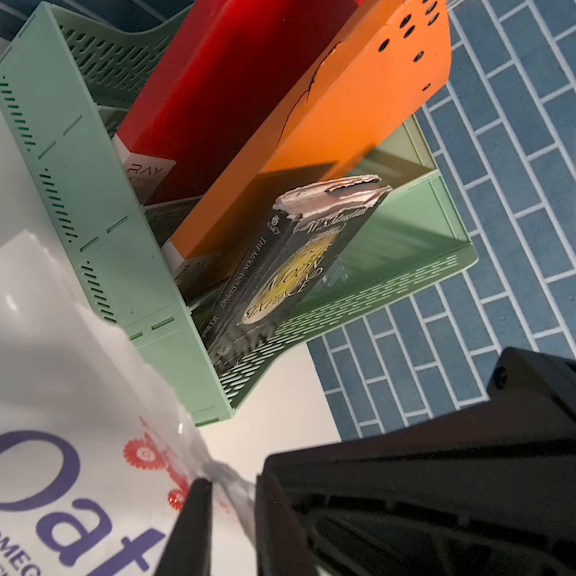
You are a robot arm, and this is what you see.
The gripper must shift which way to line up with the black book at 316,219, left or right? right
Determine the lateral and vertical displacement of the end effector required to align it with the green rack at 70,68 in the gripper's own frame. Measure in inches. 4.7 inches to the left, 2.8 inches up
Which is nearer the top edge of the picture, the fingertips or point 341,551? the fingertips
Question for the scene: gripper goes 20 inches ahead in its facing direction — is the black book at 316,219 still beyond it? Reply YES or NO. NO
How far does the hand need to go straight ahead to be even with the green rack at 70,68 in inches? 10.1 inches
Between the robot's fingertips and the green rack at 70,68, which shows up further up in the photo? the green rack at 70,68
